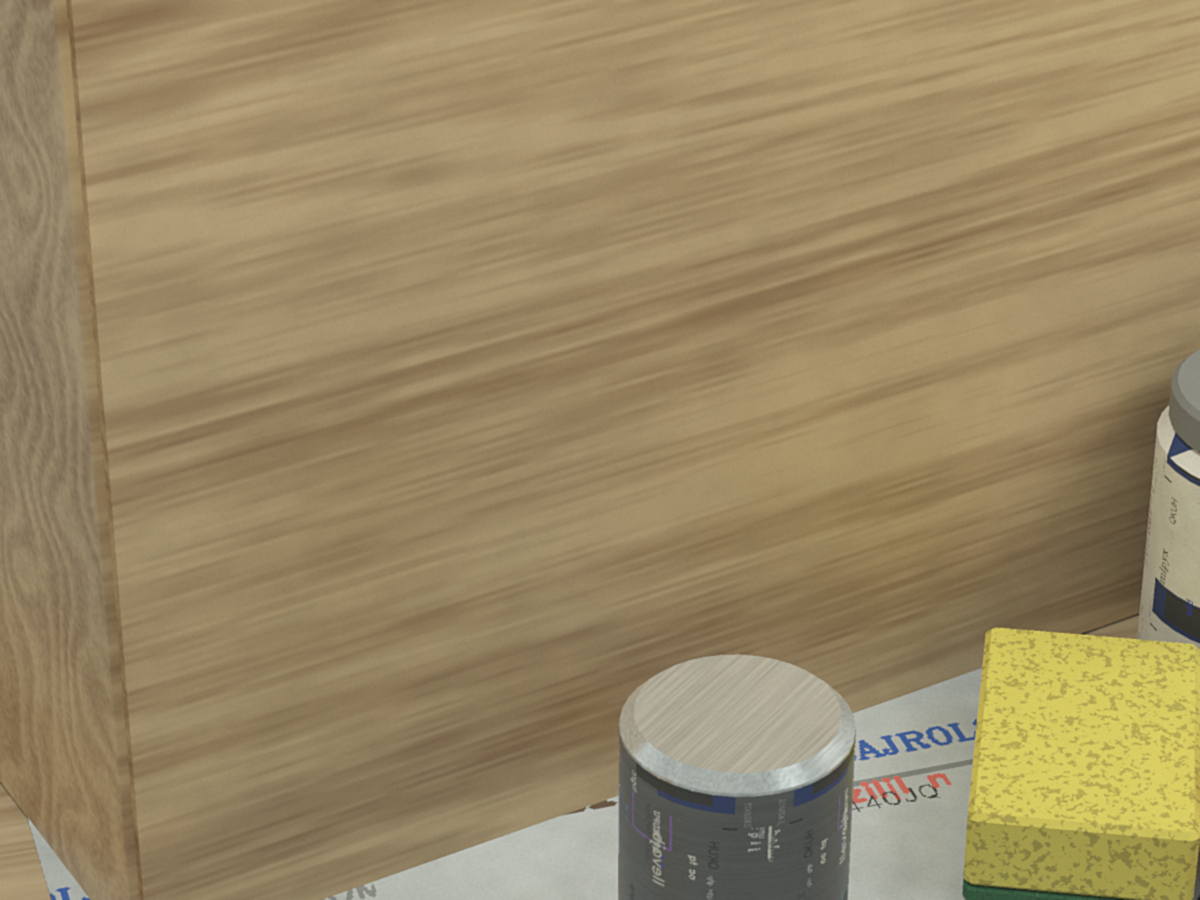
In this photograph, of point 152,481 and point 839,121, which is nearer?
point 152,481

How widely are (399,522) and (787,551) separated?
15.2 cm

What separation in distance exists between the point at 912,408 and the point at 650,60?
0.178 meters

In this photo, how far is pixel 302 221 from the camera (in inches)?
38.33

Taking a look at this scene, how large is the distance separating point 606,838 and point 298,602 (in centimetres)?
14.9

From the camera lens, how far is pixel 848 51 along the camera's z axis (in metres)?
1.050

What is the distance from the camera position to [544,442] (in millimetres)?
1056

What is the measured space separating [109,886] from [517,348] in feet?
0.692

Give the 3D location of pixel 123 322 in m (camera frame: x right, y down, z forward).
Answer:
(-0.132, -0.035, 0.957)

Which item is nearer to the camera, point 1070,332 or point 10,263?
point 10,263

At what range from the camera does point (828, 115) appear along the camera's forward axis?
1.057m

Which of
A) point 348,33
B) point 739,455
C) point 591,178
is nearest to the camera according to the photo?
point 348,33

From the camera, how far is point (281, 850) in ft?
3.521

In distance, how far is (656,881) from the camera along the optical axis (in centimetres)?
96.6

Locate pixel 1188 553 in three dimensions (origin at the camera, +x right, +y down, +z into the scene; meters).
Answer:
(0.196, 0.034, 1.153)

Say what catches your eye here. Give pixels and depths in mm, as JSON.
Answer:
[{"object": "sponge", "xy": [1084, 769], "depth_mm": 1095}]

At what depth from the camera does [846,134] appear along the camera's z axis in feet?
3.492

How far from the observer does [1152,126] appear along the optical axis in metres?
1.131
